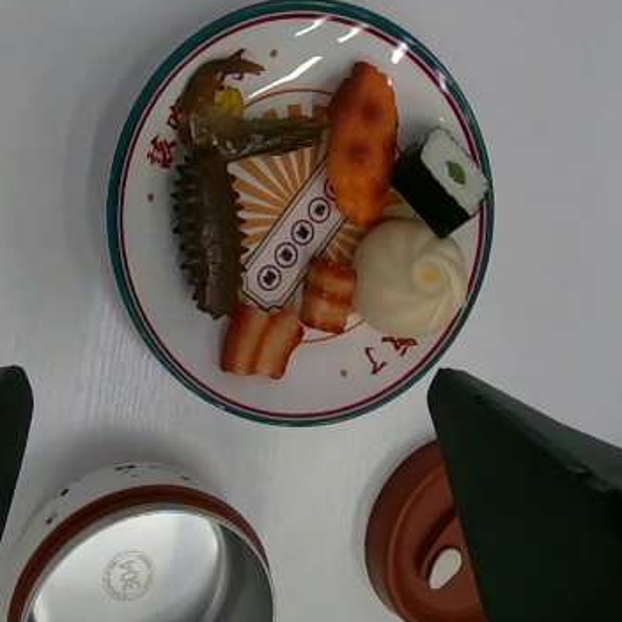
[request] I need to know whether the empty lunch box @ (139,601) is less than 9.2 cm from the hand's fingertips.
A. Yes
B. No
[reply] B
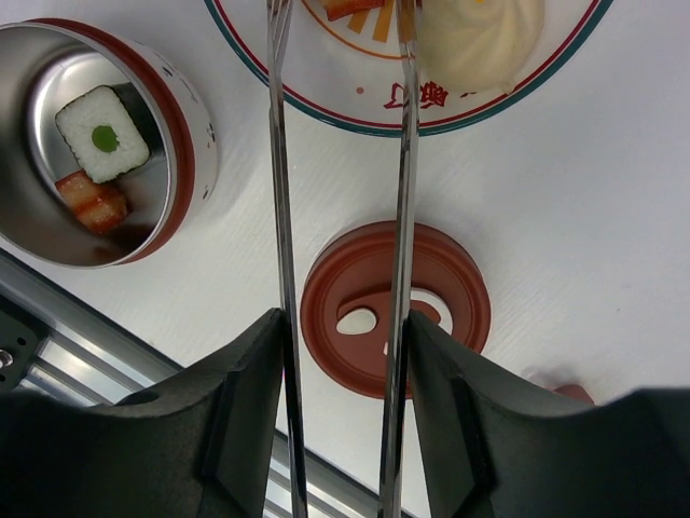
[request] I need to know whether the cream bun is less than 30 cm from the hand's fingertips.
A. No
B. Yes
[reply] B
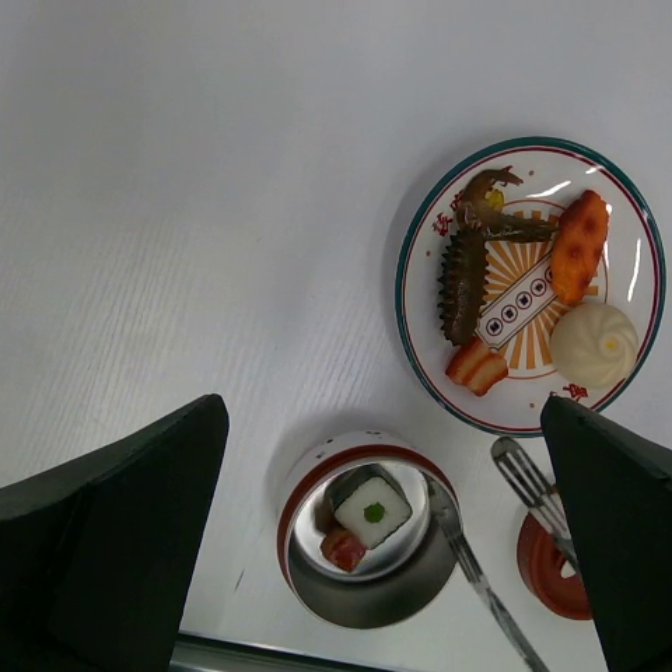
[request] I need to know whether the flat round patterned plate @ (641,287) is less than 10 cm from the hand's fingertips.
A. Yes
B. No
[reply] B
